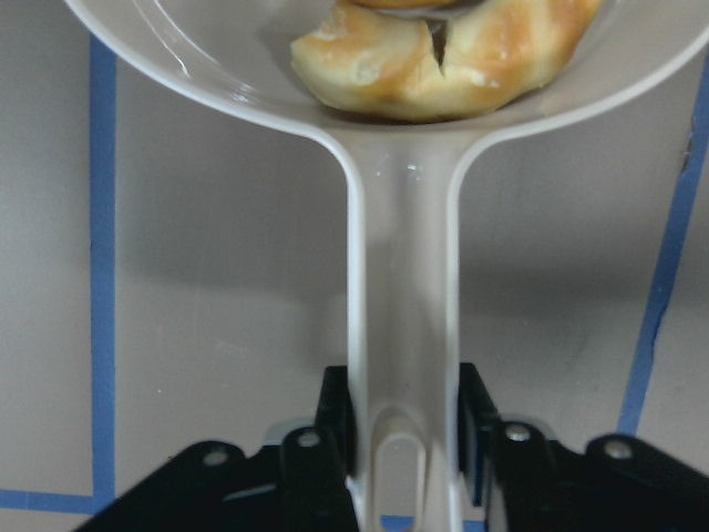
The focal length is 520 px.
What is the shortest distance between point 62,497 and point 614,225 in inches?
10.73

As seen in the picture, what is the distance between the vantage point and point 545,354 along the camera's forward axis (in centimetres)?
23.1

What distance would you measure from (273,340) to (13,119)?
132mm

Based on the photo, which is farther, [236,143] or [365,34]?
[236,143]

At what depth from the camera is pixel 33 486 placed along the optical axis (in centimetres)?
23.2

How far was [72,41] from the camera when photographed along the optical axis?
0.193m

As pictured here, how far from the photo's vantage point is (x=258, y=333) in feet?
0.728

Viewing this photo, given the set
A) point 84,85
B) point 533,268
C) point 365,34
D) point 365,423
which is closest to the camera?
point 365,423

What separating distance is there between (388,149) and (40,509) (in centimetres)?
22.8

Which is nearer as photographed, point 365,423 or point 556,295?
point 365,423

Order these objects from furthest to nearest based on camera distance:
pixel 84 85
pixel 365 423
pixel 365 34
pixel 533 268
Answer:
pixel 533 268
pixel 84 85
pixel 365 34
pixel 365 423

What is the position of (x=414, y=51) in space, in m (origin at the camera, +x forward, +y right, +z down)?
(0.155, 0.015, -0.064)

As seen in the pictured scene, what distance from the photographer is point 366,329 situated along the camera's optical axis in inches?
5.81

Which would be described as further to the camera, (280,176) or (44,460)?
(44,460)

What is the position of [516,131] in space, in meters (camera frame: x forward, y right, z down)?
(0.148, 0.044, -0.038)

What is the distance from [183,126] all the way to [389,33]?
0.300 ft

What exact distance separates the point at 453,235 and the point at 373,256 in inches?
0.93

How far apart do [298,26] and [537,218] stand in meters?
0.122

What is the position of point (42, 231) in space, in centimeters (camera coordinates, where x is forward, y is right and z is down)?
(20.8, -12.9, -1.3)

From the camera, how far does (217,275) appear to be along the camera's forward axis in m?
0.215

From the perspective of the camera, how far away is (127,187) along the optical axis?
0.206m

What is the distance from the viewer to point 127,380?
0.224 metres

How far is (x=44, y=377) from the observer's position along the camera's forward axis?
0.726 ft
